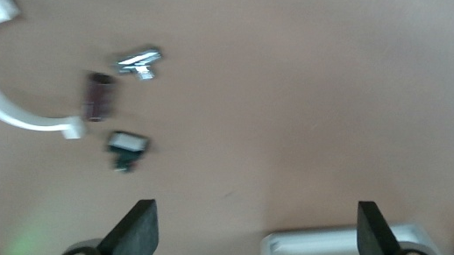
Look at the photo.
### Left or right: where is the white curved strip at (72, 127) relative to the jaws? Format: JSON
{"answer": "left"}

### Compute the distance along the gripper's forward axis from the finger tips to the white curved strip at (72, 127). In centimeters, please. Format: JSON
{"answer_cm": 29.9}

